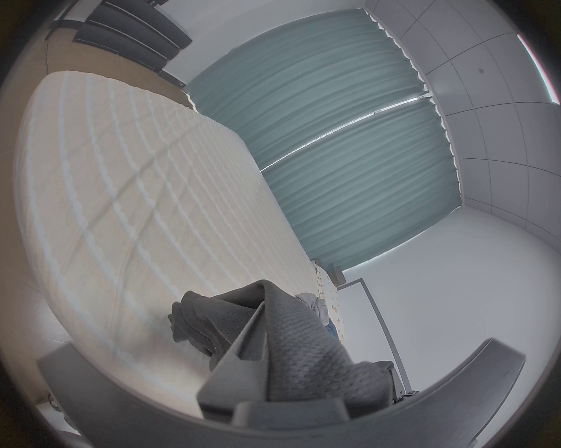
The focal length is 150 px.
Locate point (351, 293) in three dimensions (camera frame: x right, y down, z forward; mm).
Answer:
(807, 791, 1519)

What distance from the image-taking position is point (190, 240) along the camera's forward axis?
1.120 ft

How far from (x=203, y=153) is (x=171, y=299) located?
55.9cm

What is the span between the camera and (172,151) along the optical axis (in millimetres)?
383

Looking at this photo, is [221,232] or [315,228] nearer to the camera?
[221,232]

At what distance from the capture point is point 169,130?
39.0 centimetres

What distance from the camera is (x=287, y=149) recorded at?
1581mm

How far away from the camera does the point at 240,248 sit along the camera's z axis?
529 mm

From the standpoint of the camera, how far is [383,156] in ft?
4.75

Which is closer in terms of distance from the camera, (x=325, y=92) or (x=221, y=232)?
(x=221, y=232)

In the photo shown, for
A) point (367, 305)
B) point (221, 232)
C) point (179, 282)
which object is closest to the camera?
point (179, 282)

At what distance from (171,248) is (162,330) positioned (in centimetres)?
16.6

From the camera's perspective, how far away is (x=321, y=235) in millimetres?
1869

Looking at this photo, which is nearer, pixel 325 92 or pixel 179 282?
pixel 179 282

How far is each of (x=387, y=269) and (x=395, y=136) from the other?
5.194 ft

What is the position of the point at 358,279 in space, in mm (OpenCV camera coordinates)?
(951, 684, 1659)

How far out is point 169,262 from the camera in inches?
10.30

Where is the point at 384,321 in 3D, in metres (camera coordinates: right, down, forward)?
(0.929, 0.874, 1.038)

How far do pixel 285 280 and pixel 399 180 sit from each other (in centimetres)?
180.2

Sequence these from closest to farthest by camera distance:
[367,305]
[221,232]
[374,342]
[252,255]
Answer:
[221,232] → [252,255] → [374,342] → [367,305]

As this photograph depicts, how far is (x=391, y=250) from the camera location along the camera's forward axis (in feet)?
5.80

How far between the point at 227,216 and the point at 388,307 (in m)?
1.59

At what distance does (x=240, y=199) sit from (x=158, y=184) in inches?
16.39
